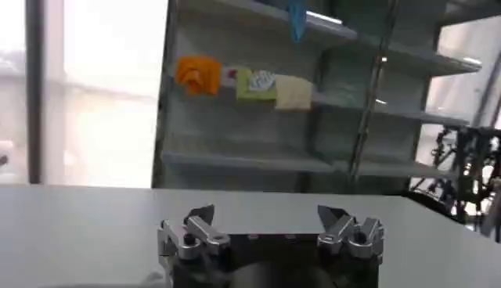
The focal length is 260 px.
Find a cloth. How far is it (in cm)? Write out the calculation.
Pixel: (199, 69)
Endpoints: (175, 74), (219, 76)
Apparent span = sqrt((219 - 175)**2 + (76 - 74)**2) = 44 px
Real span ~ 18.3 cm
Depth = focal length * real span / apparent span = 260 * 18.3 / 44 = 108.1 cm
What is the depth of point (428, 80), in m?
1.969
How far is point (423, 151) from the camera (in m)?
2.113
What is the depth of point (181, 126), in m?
1.494
